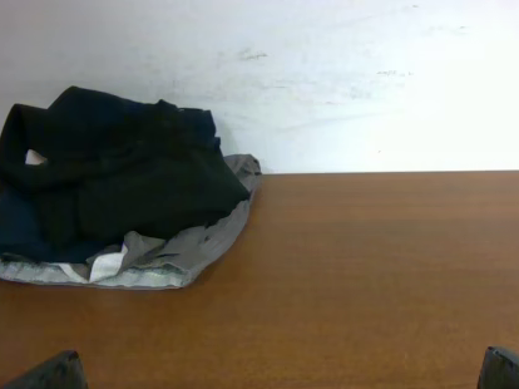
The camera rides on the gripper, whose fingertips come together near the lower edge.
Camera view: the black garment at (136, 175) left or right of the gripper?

left

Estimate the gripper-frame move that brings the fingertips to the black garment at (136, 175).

158 mm to the left, 68 mm down and 339 mm forward

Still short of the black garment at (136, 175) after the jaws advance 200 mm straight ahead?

yes

